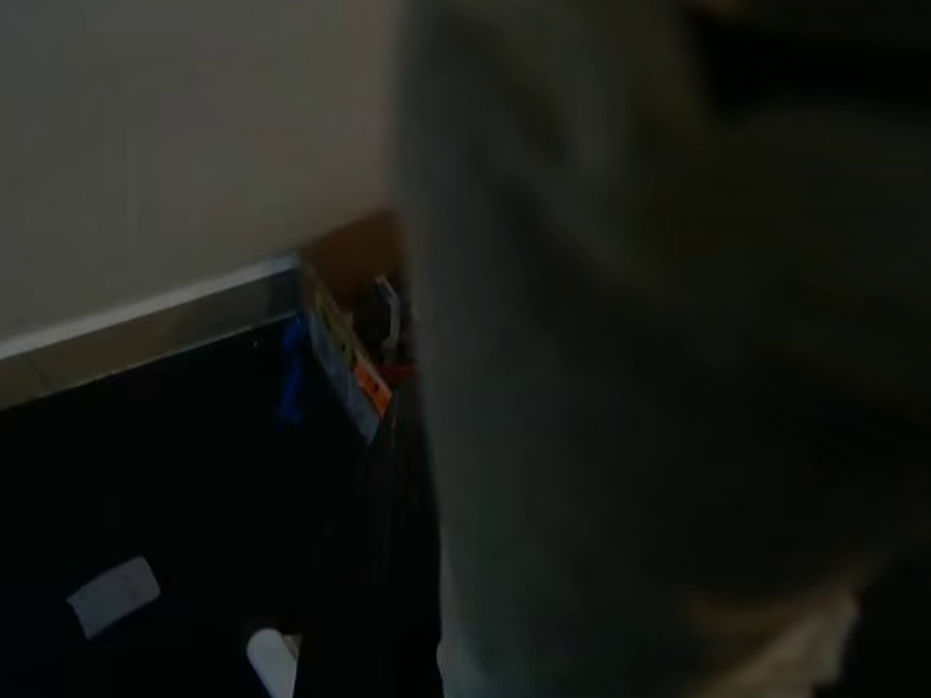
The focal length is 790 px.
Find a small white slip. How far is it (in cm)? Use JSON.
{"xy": [114, 595], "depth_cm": 67.7}
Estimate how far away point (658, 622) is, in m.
0.065
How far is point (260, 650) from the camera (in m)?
0.657
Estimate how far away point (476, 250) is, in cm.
6.4
